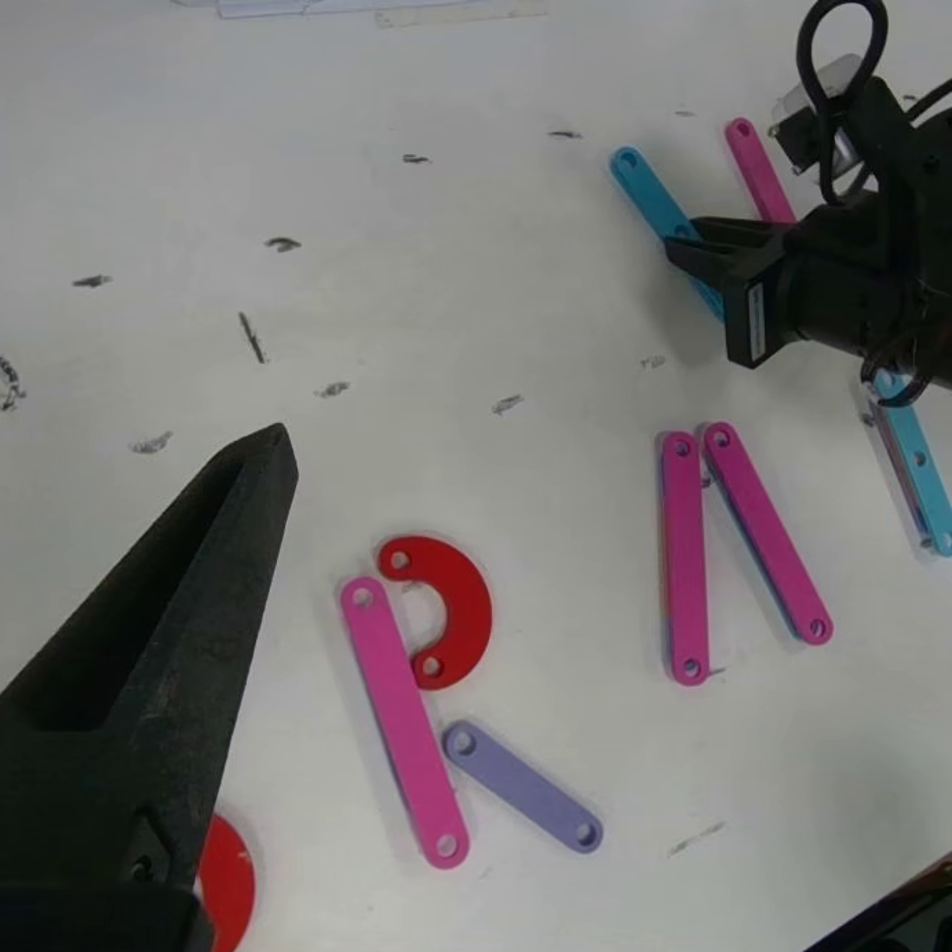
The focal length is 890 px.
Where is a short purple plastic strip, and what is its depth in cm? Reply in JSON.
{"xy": [476, 752], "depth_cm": 39.8}
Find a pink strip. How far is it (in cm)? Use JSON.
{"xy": [408, 739], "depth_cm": 38.3}
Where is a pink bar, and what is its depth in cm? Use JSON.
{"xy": [684, 539], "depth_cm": 45.4}
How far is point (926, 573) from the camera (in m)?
0.52
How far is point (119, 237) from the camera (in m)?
0.40
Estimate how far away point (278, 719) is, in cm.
37.8
